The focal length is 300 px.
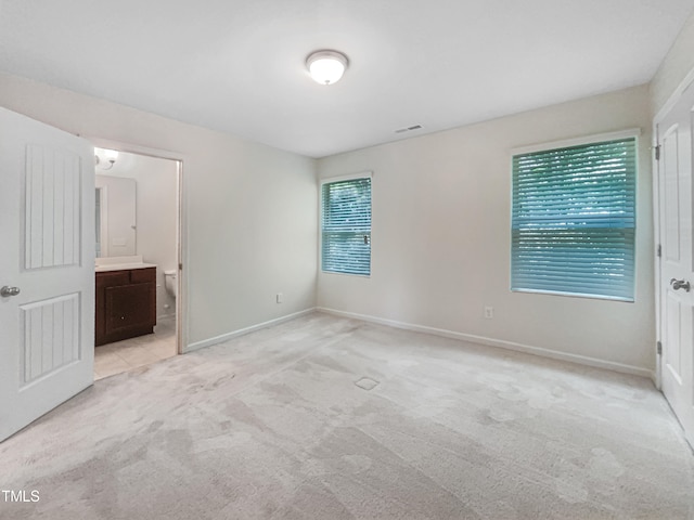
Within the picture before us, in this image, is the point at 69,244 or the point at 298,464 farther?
the point at 69,244

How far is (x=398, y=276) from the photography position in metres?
4.12

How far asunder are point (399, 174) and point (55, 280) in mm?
3597

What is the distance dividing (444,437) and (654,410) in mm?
1583

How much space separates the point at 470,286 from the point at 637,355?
1.51 m

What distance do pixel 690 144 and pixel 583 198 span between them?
1121mm

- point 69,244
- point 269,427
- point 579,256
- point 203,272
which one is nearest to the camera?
point 269,427

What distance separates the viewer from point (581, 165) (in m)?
2.85

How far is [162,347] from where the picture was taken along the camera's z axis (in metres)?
3.50

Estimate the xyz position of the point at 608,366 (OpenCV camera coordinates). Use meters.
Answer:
(2.40, 0.98, 2.79)

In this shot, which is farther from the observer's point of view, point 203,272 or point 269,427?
point 203,272

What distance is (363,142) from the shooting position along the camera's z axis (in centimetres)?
410

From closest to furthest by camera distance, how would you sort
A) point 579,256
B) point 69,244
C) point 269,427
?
point 269,427 < point 69,244 < point 579,256

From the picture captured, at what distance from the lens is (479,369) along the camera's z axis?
280 centimetres

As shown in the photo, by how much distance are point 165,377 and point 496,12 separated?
3.57m

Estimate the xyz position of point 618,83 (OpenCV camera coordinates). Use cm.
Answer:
(228, -148, 256)

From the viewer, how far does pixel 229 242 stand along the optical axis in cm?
369

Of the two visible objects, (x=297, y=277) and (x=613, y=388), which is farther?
(x=297, y=277)

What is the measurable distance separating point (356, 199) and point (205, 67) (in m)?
2.63

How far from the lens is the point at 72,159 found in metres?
2.29

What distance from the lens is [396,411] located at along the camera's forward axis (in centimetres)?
214

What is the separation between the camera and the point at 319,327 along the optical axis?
414 cm

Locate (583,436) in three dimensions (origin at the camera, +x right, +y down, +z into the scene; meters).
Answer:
(1.45, 1.08, 1.86)
